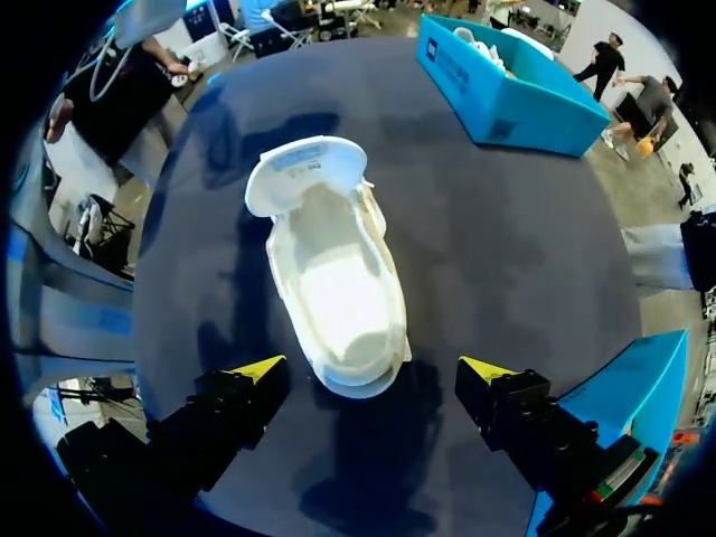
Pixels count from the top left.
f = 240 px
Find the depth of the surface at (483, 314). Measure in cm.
25.1
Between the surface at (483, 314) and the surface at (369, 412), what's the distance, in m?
0.170
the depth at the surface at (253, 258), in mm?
271
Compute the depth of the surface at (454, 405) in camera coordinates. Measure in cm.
22.6
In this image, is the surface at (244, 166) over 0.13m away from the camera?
Yes.
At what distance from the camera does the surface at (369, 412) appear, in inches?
8.9
